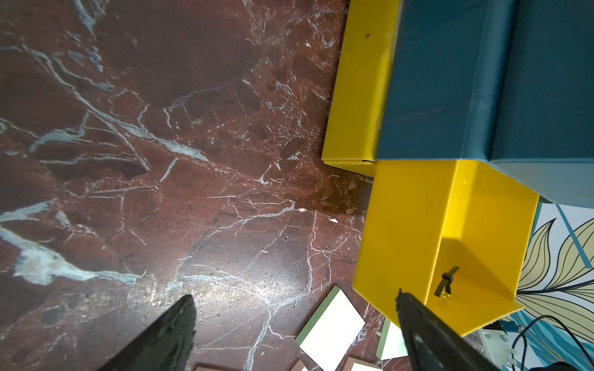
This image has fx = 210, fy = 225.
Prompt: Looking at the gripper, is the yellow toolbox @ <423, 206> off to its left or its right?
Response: right

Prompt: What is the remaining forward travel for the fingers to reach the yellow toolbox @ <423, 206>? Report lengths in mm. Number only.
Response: 52

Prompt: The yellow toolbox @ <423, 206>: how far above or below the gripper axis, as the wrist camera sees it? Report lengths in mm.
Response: up: 15

